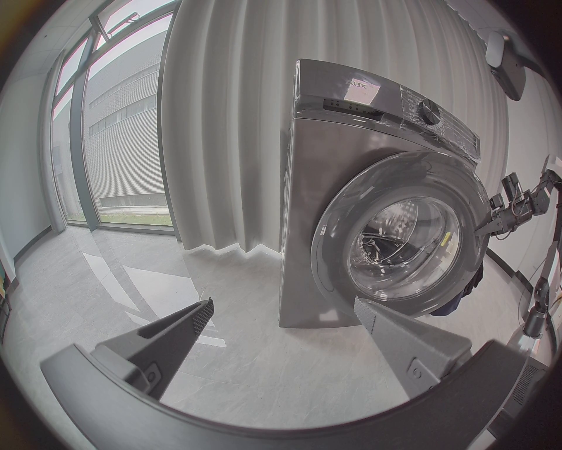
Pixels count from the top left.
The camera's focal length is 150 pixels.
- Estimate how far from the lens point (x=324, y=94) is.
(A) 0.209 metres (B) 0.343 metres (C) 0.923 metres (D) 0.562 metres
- A
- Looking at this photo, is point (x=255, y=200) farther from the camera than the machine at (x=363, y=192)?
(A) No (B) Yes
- B
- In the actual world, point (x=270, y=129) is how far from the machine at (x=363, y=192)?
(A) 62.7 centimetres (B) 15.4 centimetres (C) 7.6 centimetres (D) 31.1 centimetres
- A
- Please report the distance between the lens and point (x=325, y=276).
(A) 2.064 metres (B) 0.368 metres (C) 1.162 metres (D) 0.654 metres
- B
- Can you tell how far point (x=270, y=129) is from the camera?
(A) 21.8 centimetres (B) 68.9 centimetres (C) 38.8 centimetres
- B
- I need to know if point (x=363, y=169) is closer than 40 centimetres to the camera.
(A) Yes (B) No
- A
